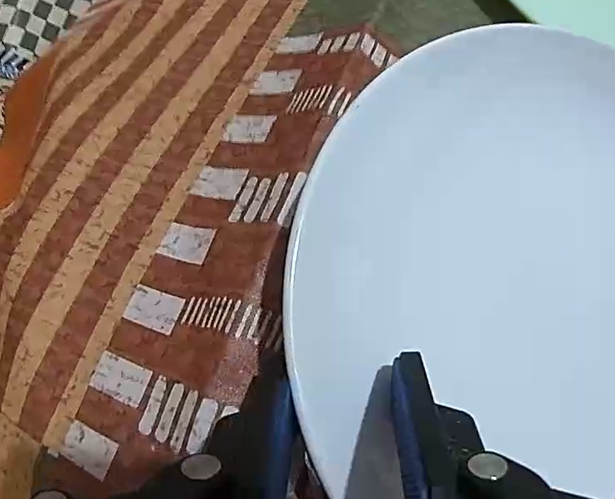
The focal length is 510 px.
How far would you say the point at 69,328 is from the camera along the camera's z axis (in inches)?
5.98

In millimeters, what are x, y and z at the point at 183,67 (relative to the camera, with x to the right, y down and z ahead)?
(-55, -79, 208)

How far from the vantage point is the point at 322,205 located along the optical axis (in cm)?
12.7

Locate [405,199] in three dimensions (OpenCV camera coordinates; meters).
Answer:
(0.027, -0.014, 0.137)

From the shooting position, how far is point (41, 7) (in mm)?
332

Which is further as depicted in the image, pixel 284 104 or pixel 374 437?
pixel 284 104

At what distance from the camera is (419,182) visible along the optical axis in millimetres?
140

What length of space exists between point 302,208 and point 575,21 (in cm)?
20.1

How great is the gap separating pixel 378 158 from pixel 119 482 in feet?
0.384

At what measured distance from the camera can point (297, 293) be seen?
118 millimetres

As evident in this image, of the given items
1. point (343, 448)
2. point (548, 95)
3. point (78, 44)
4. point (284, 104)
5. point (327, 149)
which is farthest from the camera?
point (78, 44)

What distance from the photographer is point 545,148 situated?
152 millimetres

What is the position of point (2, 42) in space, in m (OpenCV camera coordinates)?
(-0.239, -0.156, 0.319)

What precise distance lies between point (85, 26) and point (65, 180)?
0.398 ft

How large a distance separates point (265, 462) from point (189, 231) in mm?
96

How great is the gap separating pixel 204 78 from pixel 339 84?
6.5 cm

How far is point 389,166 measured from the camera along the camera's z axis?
137 mm

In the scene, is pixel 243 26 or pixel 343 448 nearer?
pixel 343 448

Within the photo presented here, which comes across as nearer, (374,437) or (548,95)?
(374,437)

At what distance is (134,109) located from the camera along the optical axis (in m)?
0.197

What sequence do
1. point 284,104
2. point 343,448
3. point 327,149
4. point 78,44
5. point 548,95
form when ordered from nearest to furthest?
point 343,448, point 327,149, point 548,95, point 284,104, point 78,44

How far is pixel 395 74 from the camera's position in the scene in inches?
5.46

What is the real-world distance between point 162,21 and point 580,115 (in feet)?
0.643
